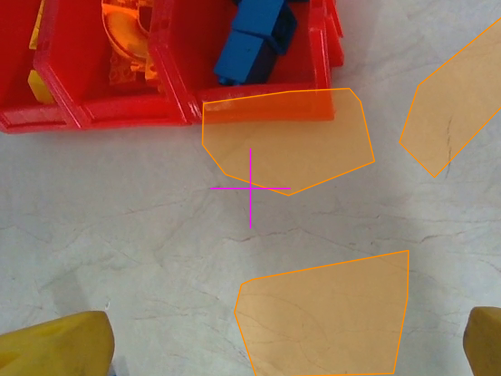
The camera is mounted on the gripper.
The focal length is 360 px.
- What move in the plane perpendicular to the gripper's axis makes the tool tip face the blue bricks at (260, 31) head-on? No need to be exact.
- 2 centimetres to the left / 7 centimetres up
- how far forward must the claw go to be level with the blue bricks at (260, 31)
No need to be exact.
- 24 centimetres
